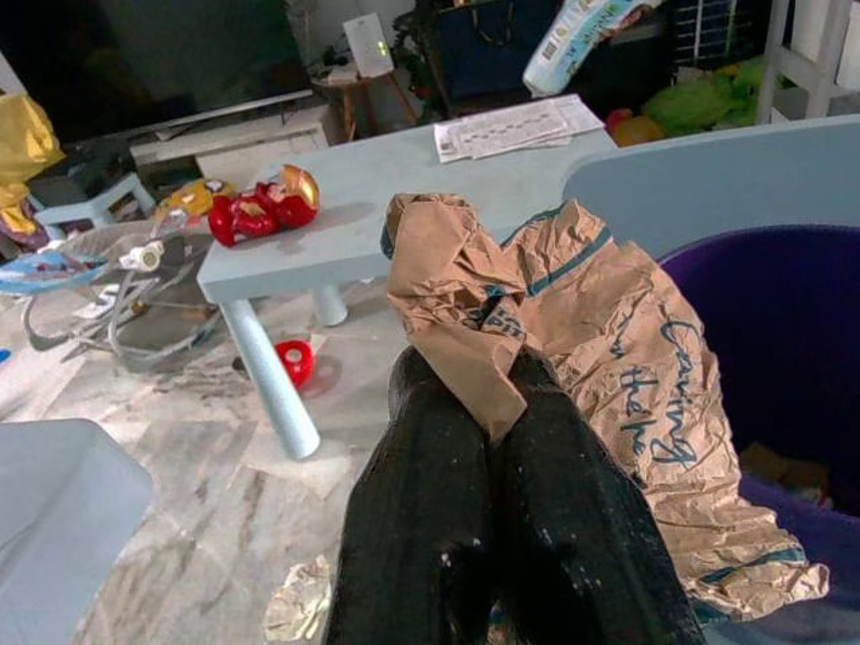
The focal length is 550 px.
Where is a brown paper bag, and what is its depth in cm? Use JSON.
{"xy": [562, 292], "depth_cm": 11.7}
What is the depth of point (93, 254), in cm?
160.2
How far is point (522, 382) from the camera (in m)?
0.073
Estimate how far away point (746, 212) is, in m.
0.525
